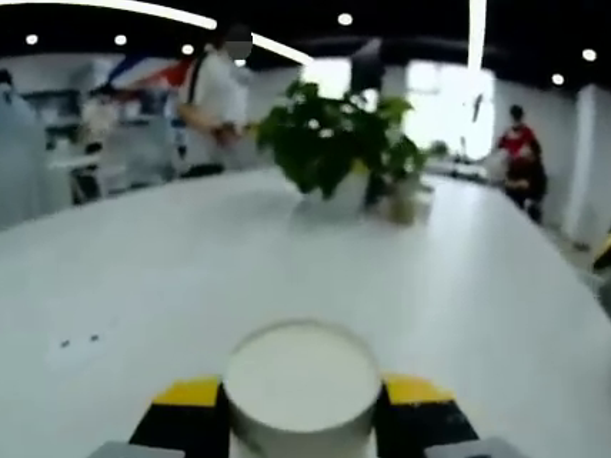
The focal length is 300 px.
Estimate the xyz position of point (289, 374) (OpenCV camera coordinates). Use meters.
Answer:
(-0.005, 0.046, 0.089)

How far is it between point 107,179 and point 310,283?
90.48 inches

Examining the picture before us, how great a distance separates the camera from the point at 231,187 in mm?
937

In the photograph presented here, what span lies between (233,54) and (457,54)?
4.58m

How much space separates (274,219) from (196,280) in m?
0.29

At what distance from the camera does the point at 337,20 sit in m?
3.92

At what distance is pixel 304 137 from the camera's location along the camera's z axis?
1.904 feet

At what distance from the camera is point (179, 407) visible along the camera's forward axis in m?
0.08

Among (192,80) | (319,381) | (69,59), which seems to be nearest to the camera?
(319,381)

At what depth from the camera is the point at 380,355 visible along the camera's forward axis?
253 mm

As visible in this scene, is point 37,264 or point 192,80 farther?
point 192,80

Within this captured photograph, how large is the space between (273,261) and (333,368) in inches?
13.66

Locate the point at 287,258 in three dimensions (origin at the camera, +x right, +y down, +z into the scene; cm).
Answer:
(-2.6, 4.4, 44.6)

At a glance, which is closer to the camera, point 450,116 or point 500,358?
point 500,358

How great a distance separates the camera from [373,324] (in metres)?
0.30

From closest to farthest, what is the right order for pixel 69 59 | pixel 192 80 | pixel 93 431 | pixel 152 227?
pixel 93 431, pixel 152 227, pixel 192 80, pixel 69 59

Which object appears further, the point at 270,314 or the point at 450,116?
the point at 450,116

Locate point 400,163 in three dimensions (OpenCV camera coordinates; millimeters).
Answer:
(208, -145, 636)

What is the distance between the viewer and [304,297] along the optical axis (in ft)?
1.13

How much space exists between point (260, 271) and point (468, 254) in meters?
0.39

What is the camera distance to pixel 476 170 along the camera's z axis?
2791mm

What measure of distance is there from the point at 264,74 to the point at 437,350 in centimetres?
616.3

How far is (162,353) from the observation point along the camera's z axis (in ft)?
0.76
